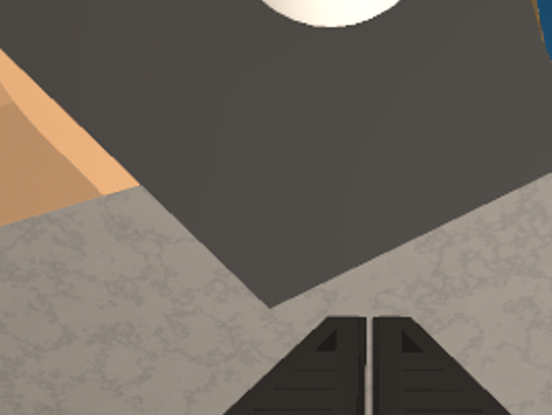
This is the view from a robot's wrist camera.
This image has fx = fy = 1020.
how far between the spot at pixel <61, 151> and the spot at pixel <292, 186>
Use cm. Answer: roughly 6.1 centimetres
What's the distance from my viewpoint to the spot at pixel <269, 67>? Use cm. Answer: roughly 25.7 centimetres
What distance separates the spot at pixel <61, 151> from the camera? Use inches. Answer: roughly 11.0 inches
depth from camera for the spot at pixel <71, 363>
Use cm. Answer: roughly 160.1 centimetres
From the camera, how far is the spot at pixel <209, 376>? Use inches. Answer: roughly 63.3 inches
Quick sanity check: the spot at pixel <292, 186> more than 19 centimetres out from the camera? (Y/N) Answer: Y
